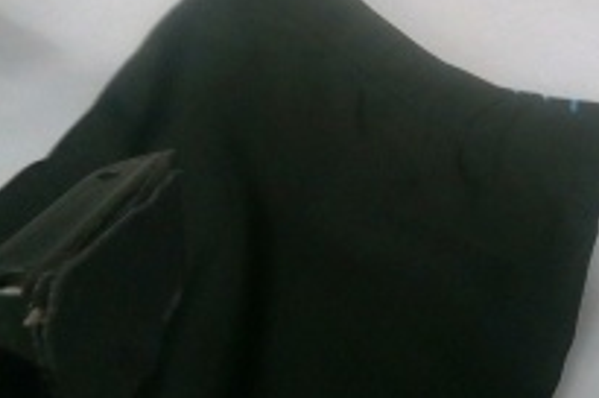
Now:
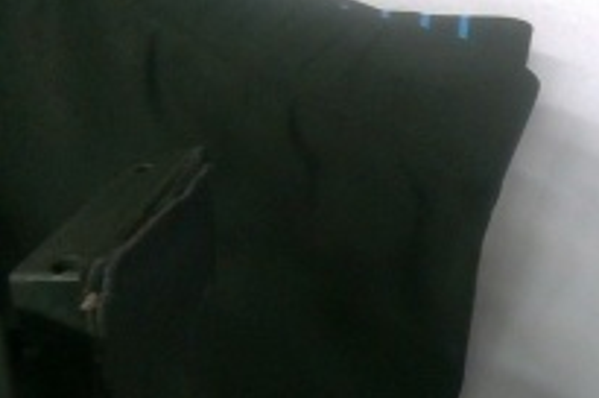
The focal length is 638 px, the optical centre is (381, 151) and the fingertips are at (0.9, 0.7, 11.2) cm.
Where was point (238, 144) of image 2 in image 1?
[421, 176]
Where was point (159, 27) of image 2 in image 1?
[367, 85]
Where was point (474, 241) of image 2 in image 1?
[584, 259]
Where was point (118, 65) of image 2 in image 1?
[340, 108]
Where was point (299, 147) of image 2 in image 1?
[463, 177]
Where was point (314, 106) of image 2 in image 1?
[473, 149]
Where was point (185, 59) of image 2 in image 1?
[385, 109]
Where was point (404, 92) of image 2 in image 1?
[538, 147]
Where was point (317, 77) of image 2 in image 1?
[474, 130]
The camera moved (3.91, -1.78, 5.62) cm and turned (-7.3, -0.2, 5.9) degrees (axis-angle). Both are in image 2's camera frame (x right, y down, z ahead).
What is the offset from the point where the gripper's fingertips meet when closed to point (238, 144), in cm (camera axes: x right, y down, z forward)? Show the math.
Match in image 1: (421, 176)
Lens distortion: small
Corrected for the turn = (421, 176) rotated by (7.3, 0.2, -5.9) degrees = (422, 90)
Parallax in x = 422 − 238 = 184 px
Pixels from centre = 422 − 381 = 41 px
Depth = (focal length × move right − pixels from centre × move ahead) ÷ parallax = (638 × 3.91 − 41 × 5.62) ÷ 184 = (2494.58 − 230.42) ÷ 184 = 2264.16 ÷ 184 = 12.3 cm
Right of the camera = (x − centre x) × depth ÷ focal length = (238 − 381) × 12.3 ÷ 638 = -2.8 cm
Down from the camera = (y − centre y) × depth ÷ focal length = (144 − 151) × 12.3 ÷ 638 = -0.1 cm
Offset = (right, down, depth) − fingertips = (-2.8, -0.1, 12.3) − (0.9, 0.7, 11.2) = (-3.7, -0.8, 1.1) cm
Between the fingers? maybe
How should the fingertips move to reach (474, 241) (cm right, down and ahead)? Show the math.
Match in image 1: (584, 259)
Lens distortion: small
Corrected for the turn = (584, 259) rotated by (7.3, 0.2, -5.9) degrees = (590, 156)
Parallax in x = 590 − 474 = 116 px
Pixels from centre = 590 − 381 = 209 px
Depth = (focal length × move right − pixels from centre × move ahead) ÷ parallax = (638 × 3.91 − 209 × 5.62) ÷ 116 = (2494.58 − 1174.58) ÷ 116 = 1320 ÷ 116 = 11.4 cm
Right of the camera = (x − centre x) × depth ÷ focal length = (474 − 381) × 11.4 ÷ 638 = 1.7 cm
Down from the camera = (y − centre y) × depth ÷ focal length = (241 − 151) × 11.4 ÷ 638 = 1.6 cm
Offset = (right, down, depth) − fingertips = (1.7, 1.6, 11.4) − (0.9, 0.7, 11.2) = (0.8, 0.9, 0.2) cm
Between the fingers? yes
